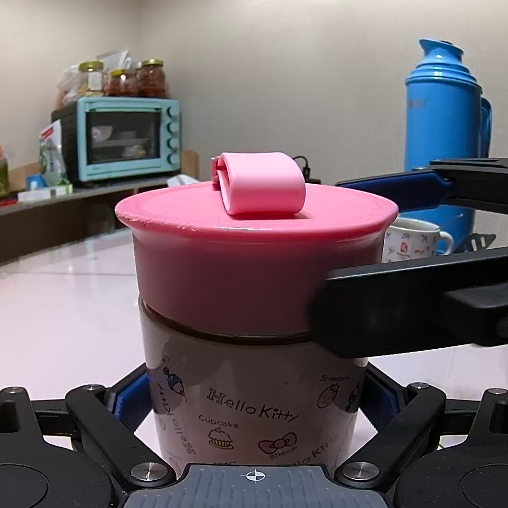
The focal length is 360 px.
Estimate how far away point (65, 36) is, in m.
1.005
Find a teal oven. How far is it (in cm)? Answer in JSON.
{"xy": [113, 138], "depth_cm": 109.3}
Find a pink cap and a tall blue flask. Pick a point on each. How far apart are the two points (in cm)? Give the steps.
Pink cap: pixel (212, 270), depth ≈ 7.8 cm
Tall blue flask: pixel (449, 116), depth ≈ 40.1 cm
Offset across the image ≈ 35.1 cm
Depth offset = 40.1 - 7.8 = 32.3 cm
Distance = √(offset across the image² + depth offset²) = √(35.1² + 32.3²) = 47.7 cm
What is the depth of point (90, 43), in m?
1.101
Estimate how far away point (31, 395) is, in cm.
20.7
